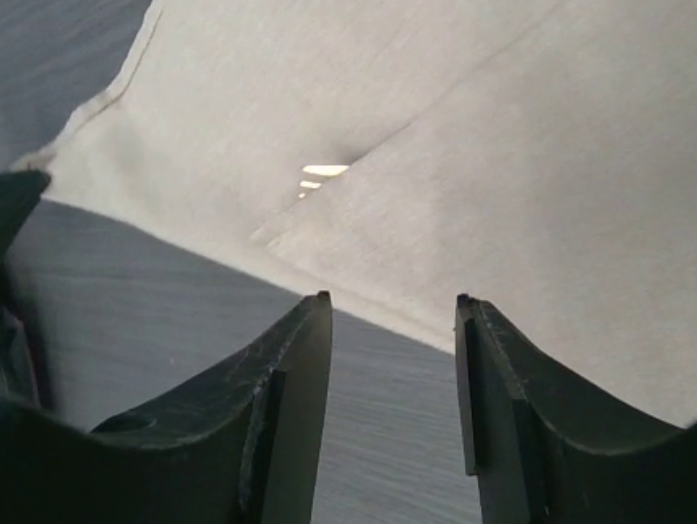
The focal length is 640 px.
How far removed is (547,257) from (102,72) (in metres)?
0.309

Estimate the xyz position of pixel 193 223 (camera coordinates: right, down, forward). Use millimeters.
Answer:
(-87, -22, 367)

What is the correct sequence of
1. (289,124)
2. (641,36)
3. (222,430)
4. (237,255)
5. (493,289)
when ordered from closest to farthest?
(222,430) → (641,36) → (493,289) → (289,124) → (237,255)

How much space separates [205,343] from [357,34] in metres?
0.216

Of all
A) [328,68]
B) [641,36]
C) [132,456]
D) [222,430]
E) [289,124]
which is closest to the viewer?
[132,456]

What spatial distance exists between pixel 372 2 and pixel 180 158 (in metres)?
0.163

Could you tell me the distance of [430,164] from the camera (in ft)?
0.777

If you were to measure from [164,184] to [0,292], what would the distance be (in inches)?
12.30

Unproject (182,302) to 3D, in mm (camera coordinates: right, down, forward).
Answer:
(-100, 24, 396)

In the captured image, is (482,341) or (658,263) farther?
(658,263)

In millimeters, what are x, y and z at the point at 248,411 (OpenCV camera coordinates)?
(-12, 19, 82)

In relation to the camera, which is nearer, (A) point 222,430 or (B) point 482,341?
(A) point 222,430

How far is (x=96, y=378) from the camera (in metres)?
0.512

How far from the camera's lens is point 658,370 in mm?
197

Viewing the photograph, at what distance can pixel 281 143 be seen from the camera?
0.299 m

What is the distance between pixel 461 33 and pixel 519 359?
0.490 feet

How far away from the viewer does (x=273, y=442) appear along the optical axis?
0.089m

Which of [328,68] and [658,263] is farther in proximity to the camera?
[328,68]

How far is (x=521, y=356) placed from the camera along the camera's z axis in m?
0.102

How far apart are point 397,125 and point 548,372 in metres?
0.168

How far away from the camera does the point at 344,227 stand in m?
0.277

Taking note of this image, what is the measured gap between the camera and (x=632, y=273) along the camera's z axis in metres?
0.196

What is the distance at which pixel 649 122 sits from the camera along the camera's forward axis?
179mm
